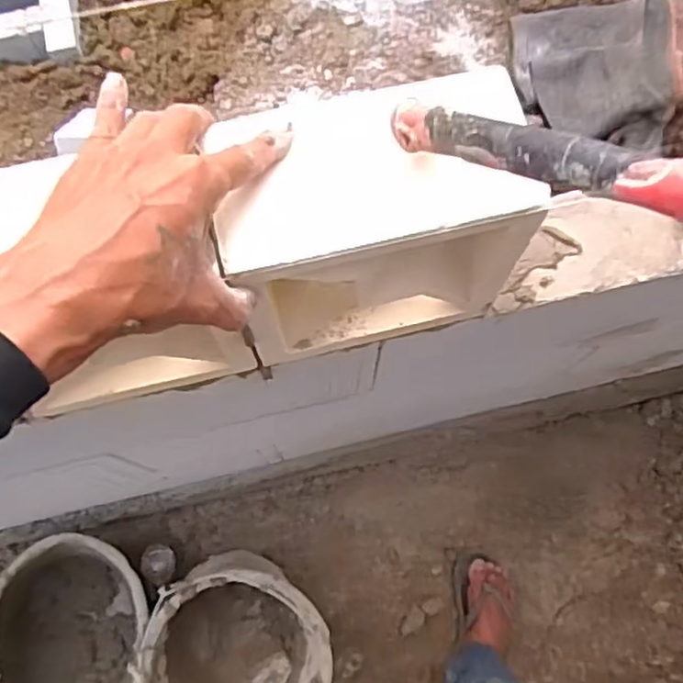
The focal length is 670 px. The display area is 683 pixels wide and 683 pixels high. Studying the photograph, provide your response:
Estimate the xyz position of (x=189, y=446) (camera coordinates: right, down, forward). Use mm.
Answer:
(-246, 170, 1086)

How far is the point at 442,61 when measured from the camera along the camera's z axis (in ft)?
4.505

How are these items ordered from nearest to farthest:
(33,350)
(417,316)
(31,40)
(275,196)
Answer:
(33,350) < (275,196) < (417,316) < (31,40)

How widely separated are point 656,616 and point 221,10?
1635 millimetres

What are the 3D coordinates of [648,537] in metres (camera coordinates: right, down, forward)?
(0.603, 0.385, 1.315)

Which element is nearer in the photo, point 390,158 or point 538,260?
point 390,158

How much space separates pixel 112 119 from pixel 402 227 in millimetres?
176

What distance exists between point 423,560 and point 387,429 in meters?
0.299

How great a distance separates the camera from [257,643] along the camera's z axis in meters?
1.169

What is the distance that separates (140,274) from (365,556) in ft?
3.354

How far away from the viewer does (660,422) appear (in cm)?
126.6

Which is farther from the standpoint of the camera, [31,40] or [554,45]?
[31,40]

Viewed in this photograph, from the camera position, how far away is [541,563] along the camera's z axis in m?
1.310

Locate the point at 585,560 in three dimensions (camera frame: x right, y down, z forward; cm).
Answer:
(47.9, 43.0, 131.7)

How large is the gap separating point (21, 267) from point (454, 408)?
2.906 feet

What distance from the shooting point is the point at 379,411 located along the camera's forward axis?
1099mm

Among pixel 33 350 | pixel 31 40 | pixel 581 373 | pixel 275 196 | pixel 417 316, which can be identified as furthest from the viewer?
pixel 31 40

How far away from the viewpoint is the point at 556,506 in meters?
1.301

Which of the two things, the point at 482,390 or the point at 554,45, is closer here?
the point at 482,390

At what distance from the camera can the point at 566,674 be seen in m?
1.304

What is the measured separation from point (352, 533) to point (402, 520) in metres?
0.101

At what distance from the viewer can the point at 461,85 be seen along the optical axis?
0.417 metres

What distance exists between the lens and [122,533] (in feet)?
3.918
